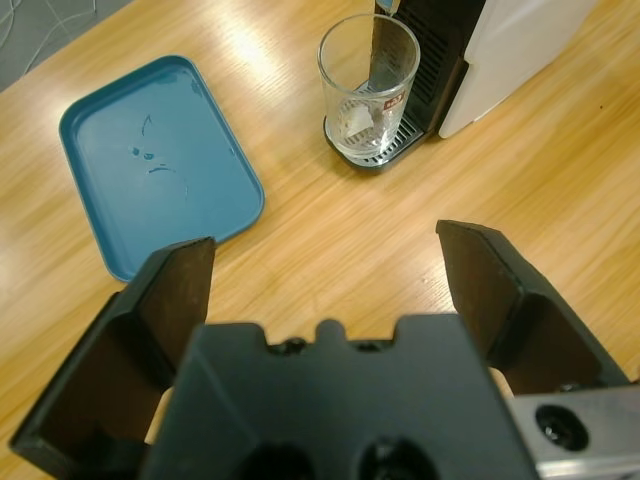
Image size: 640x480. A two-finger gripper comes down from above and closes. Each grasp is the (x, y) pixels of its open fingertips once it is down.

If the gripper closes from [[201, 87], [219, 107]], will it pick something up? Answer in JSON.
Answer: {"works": false, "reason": "too_narrow"}

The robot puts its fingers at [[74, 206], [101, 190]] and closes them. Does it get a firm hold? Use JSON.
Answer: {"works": true}

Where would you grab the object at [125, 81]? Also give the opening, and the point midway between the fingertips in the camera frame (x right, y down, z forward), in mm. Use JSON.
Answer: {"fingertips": [[215, 133], [238, 121]], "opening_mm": 28, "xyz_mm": [-109, -144, 325]}

